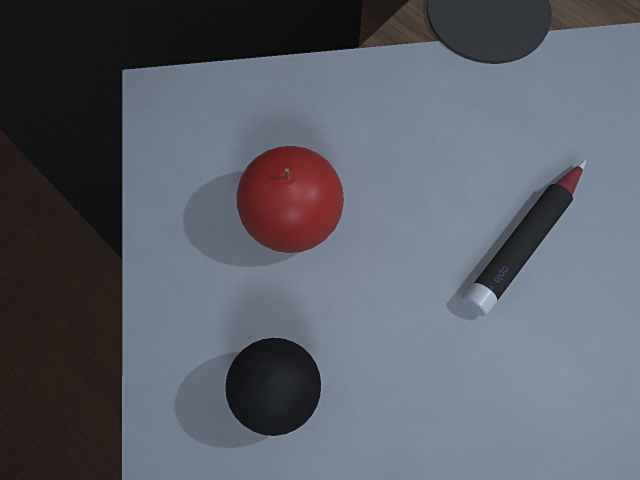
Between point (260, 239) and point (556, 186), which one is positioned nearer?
point (260, 239)

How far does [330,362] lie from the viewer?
404 millimetres

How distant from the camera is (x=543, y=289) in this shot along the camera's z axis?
42.1 cm

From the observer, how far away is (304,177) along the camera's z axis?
0.38 metres

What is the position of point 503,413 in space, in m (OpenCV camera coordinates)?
(0.116, 0.109, 0.393)

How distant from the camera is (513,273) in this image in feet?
1.34

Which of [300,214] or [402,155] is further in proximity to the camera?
[402,155]

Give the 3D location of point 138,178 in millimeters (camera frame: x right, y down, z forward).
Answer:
(-131, -44, 450)

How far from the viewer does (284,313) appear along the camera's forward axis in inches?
16.36

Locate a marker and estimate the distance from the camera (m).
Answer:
(522,243), 0.412 m

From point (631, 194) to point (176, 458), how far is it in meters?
0.36

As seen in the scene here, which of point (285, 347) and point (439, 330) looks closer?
point (285, 347)

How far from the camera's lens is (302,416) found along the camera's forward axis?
35.3 centimetres

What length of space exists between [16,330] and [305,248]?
3.578ft

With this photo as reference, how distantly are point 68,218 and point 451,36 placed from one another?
1.10 m

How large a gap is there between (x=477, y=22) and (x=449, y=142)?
10.9cm

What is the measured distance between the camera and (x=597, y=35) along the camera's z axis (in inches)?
19.43

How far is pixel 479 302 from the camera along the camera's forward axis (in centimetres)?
39.8
